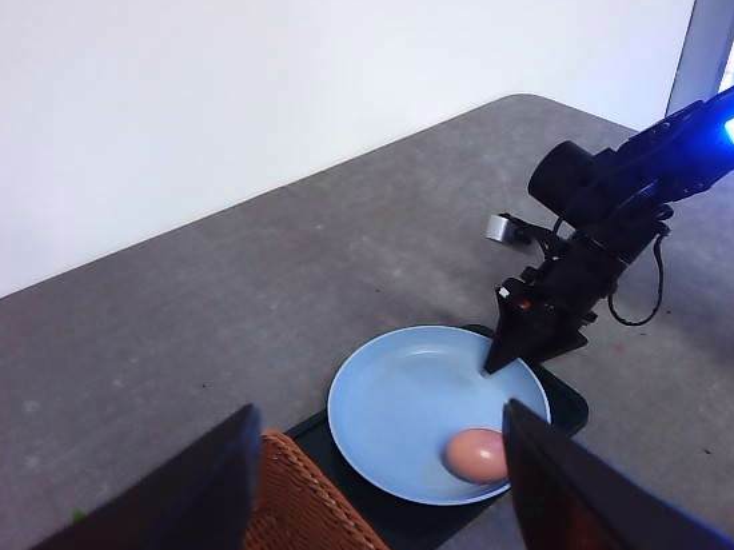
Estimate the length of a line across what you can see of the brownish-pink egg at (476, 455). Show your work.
Actual span ≈ 4.4 cm
Opposite edges: (476, 429), (476, 482)
Span in the image = 482 - 429 = 53 px
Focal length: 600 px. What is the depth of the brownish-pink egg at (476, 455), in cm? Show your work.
Distance from the camera = focal length · actual span / span in the image = 600 · 4.4 / 53 = 49.8 cm
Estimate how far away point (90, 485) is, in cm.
53.5
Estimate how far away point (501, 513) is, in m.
0.506
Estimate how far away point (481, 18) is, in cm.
106.3
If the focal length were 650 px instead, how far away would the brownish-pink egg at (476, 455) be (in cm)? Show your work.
Distance from the camera = focal length · actual span / span in the image = 650 · 4.4 / 53 = 54.0 cm
